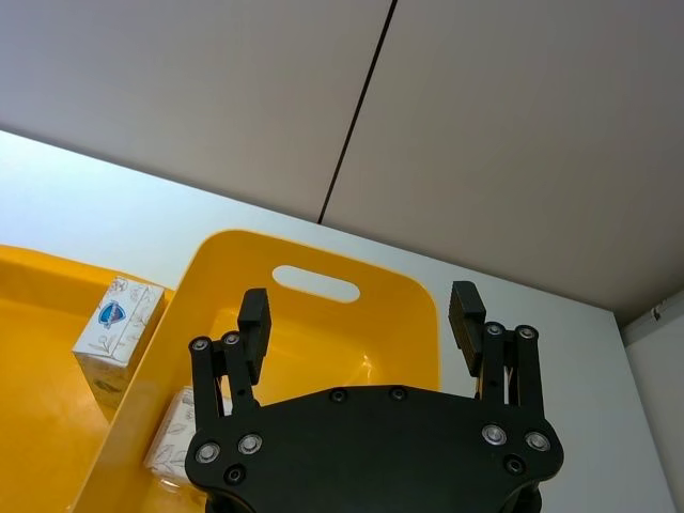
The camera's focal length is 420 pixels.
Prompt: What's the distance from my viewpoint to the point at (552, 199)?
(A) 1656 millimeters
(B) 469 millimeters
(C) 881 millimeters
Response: B

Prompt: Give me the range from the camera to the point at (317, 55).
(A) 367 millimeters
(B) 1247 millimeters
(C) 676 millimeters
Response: A

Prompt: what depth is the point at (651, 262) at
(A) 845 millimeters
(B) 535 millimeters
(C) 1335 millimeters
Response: B

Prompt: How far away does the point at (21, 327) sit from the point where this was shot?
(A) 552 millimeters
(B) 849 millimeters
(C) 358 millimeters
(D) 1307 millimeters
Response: C

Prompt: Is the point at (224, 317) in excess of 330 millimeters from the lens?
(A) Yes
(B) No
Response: A

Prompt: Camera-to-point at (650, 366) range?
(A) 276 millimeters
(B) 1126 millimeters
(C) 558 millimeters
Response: C

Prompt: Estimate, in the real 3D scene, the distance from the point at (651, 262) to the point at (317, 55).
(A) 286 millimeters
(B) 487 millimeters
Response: B

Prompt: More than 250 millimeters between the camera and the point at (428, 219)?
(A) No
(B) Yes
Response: B

